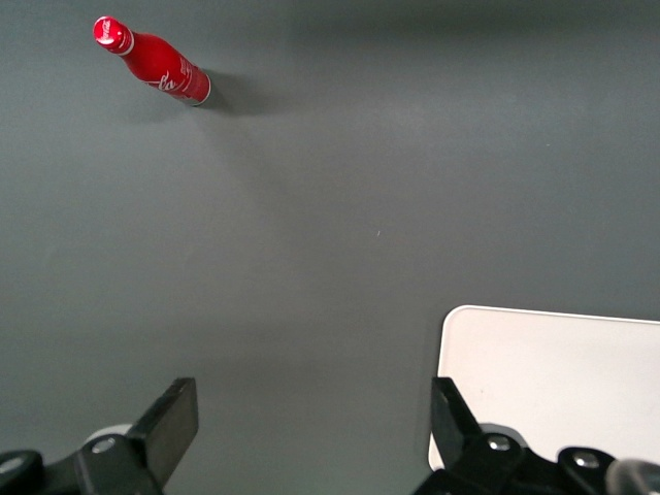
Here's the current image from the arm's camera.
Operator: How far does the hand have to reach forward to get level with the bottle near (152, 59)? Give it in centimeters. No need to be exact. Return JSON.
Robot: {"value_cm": 29}
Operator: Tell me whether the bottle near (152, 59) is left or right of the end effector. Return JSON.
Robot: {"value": "left"}
